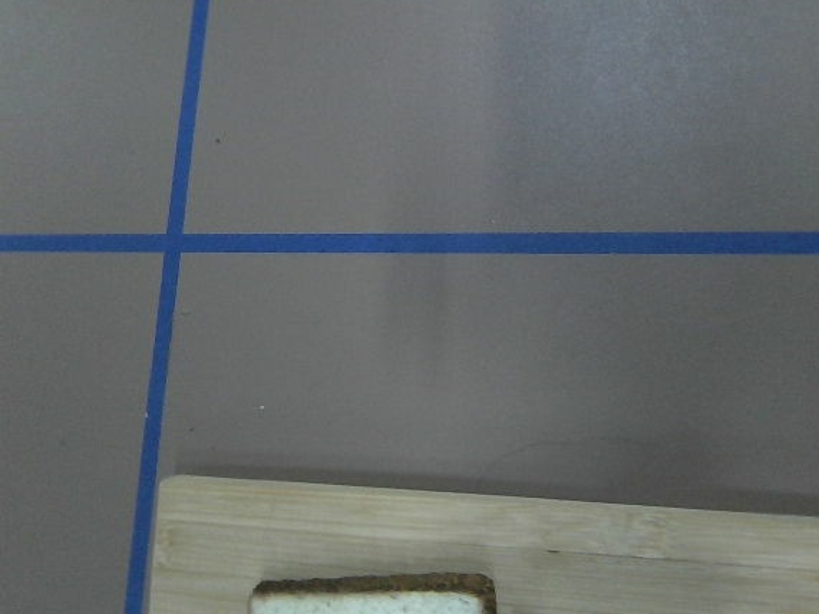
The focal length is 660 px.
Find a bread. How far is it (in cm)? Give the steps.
Position in the image: (435, 610)
Endpoints: (250, 610), (495, 610)
Apparent size = 495 - 250 = 245 px
True size ≈ 10.9 cm
Distance from the camera = focal length * true size / apparent size = 660 * 10.9 / 245 = 29.4 cm
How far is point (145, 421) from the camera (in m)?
0.356
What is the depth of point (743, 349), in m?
0.296
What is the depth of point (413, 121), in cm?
34.6
